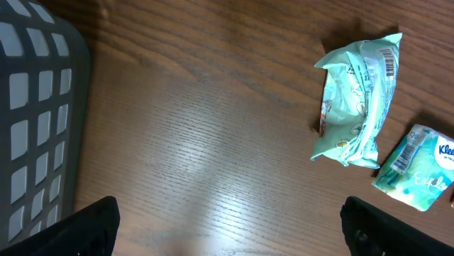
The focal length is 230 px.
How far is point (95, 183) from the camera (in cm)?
27.9
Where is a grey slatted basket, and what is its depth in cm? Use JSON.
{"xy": [45, 53], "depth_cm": 15.9}
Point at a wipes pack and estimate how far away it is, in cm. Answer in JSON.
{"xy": [362, 65], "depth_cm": 18.2}
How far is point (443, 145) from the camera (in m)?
0.204
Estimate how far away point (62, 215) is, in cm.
25.7
